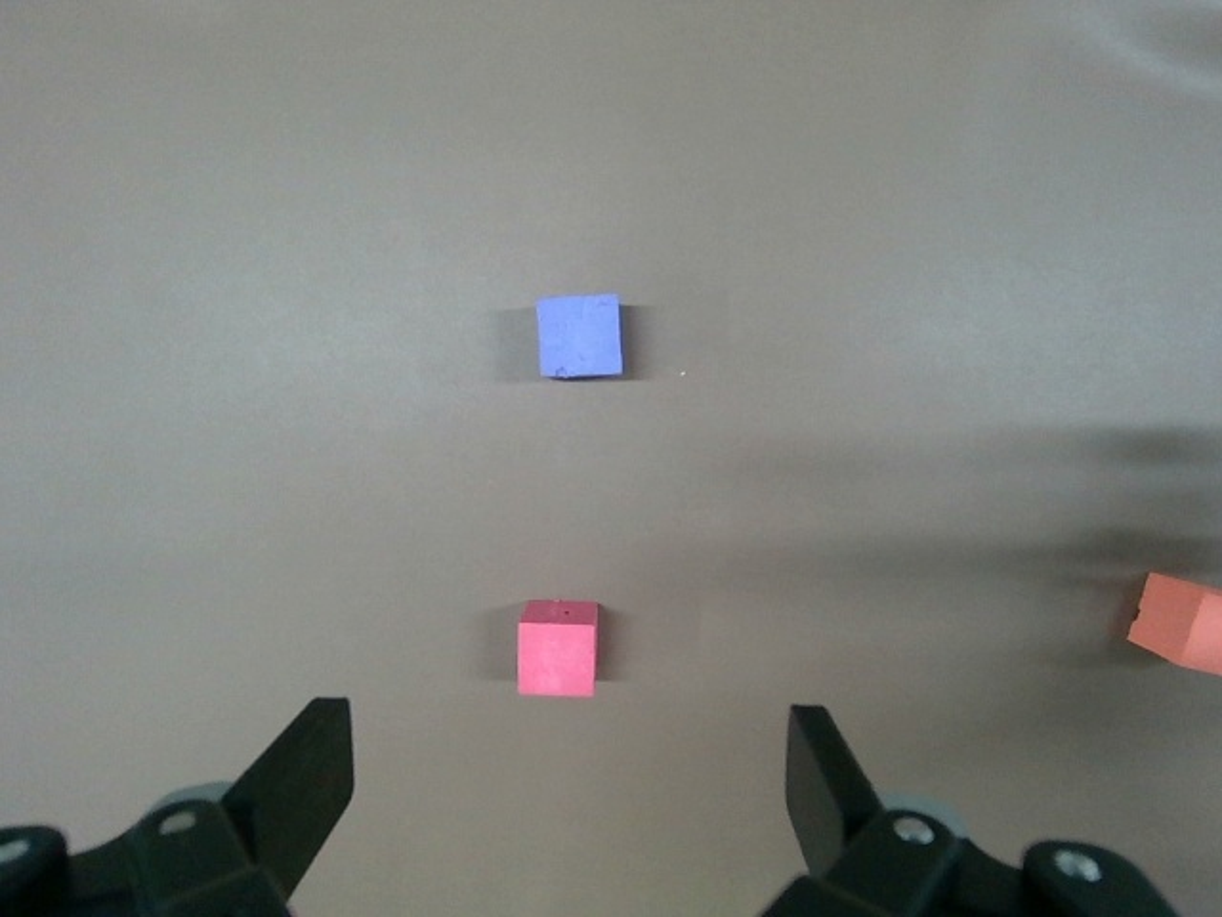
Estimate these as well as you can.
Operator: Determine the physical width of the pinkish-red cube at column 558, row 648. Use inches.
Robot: 2.6 in
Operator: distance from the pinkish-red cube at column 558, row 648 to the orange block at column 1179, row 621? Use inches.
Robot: About 19.6 in.
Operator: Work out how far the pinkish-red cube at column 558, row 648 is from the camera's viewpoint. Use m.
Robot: The pinkish-red cube at column 558, row 648 sits about 0.581 m away.
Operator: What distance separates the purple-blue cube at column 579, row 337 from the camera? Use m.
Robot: It's roughly 0.554 m from the lens.
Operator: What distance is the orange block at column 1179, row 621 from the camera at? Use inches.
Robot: Close to 23.1 in.
